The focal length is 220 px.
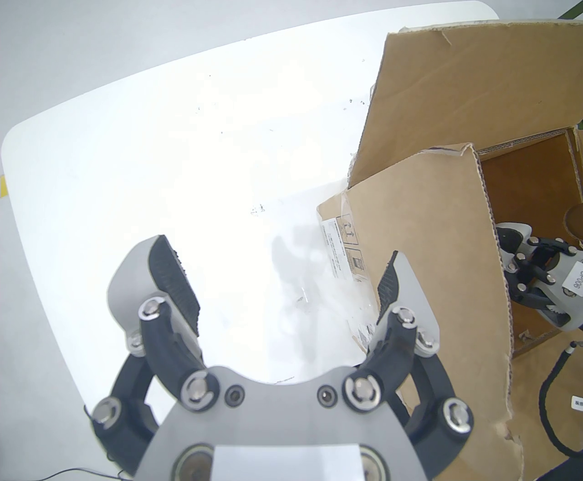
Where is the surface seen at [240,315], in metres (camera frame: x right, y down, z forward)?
(-0.067, 0.115, 0.337)

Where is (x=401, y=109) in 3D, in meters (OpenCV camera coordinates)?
(0.080, -0.089, 0.142)

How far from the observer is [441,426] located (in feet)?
0.201

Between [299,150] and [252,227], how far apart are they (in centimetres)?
15.7

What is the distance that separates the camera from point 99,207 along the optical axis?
345mm

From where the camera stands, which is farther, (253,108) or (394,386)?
(253,108)

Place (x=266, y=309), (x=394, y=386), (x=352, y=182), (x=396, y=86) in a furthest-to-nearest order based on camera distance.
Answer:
(x=266, y=309) > (x=352, y=182) > (x=396, y=86) > (x=394, y=386)

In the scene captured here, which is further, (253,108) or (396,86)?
(253,108)

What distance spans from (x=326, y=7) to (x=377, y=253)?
1.602 ft

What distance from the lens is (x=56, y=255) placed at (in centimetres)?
33.2

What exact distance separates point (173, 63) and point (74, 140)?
21.6 cm

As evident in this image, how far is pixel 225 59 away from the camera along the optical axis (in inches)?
14.38

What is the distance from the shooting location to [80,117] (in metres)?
0.347

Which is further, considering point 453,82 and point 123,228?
point 123,228

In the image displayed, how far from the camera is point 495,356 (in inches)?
4.16

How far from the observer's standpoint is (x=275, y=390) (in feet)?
0.195

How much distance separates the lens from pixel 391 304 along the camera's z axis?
9.5 cm

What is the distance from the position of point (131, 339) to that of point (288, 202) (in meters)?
0.305

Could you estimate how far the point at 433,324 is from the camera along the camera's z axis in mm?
87

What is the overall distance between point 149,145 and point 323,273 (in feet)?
1.185

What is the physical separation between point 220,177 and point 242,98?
148 millimetres

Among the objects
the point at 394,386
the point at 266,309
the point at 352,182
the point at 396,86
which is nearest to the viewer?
the point at 394,386

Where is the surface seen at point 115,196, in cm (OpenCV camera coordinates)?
(-27.8, -7.5, 34.8)
